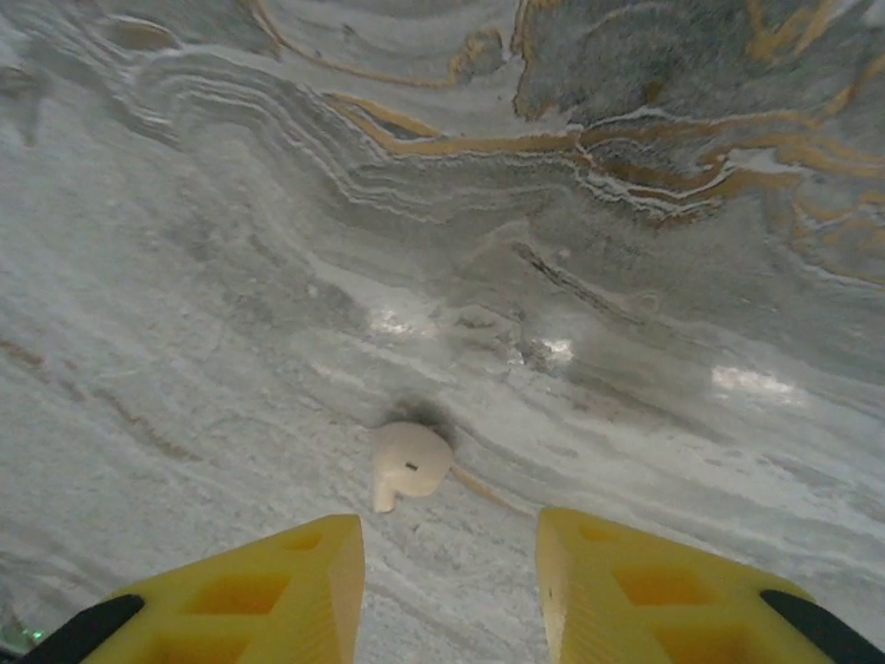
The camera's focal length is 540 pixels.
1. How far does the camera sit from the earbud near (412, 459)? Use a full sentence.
The earbud near (412, 459) sits 11.5 centimetres from the camera.
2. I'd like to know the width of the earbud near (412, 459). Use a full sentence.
To fit around the earbud near (412, 459), the fingers should spread 1.7 centimetres.
